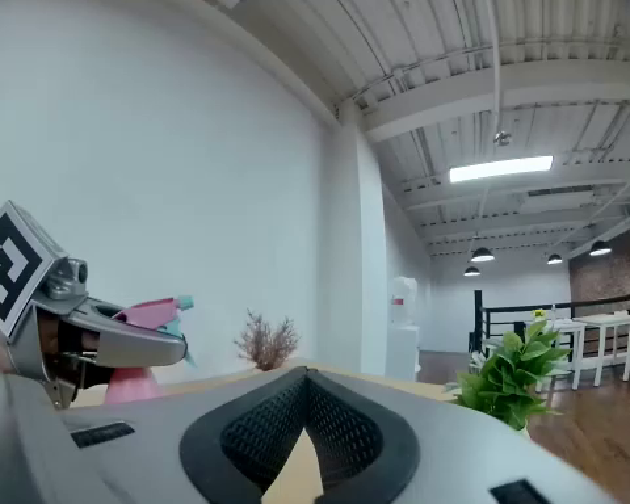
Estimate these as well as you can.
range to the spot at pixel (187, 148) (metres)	0.73
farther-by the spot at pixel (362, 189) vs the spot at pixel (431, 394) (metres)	0.91
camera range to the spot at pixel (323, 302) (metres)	1.37
